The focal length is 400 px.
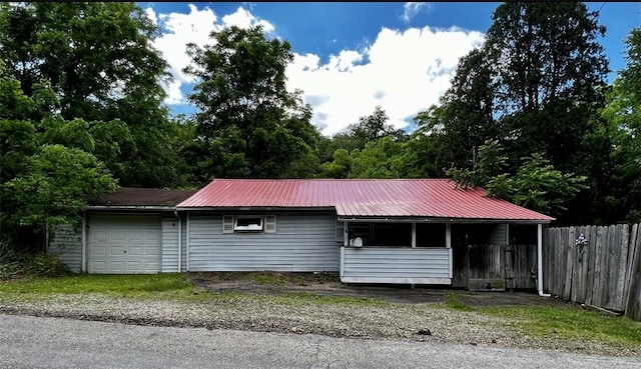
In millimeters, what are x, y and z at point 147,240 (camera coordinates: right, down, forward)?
(-5533, 1796, 12734)

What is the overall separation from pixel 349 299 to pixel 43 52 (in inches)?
710

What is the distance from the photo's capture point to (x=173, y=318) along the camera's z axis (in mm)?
5855

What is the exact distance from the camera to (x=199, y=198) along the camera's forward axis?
12.6m

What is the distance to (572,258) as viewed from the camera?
9.04 m

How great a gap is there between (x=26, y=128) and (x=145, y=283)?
7.10 meters

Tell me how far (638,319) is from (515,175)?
10.1 m

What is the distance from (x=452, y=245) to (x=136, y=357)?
9744mm

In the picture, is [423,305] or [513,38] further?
[513,38]

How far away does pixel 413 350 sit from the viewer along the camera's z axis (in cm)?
471

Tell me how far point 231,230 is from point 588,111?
52.5 ft

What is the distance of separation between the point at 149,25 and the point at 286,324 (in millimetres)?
21114

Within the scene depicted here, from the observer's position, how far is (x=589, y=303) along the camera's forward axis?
8.19 meters

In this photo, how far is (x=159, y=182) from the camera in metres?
21.5

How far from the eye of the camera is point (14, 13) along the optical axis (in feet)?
59.5

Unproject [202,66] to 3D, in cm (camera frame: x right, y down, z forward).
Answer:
(-750, -753, 2533)

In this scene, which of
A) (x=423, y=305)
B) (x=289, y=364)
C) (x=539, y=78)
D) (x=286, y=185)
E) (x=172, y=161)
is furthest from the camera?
(x=172, y=161)

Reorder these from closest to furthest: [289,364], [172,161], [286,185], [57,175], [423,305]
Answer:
[289,364], [423,305], [57,175], [286,185], [172,161]

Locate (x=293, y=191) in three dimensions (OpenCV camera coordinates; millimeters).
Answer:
(-938, 248, 14055)

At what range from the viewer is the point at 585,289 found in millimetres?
8375

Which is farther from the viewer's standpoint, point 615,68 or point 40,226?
point 615,68

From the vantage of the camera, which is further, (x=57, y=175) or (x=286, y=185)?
(x=286, y=185)

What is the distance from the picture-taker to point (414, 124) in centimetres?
2908
